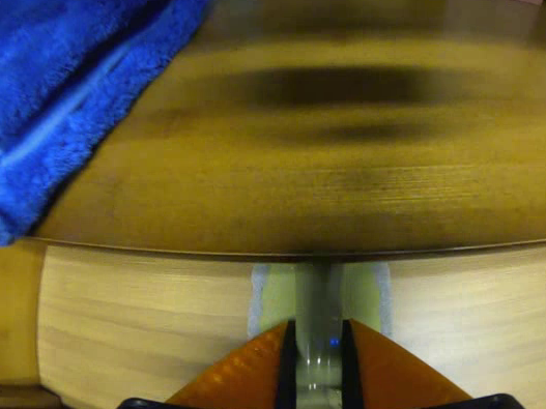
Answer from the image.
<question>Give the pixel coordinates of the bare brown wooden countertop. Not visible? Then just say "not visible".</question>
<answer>375,144</answer>
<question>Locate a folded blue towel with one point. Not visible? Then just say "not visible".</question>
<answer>54,82</answer>
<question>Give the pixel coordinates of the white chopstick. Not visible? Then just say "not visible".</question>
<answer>not visible</answer>
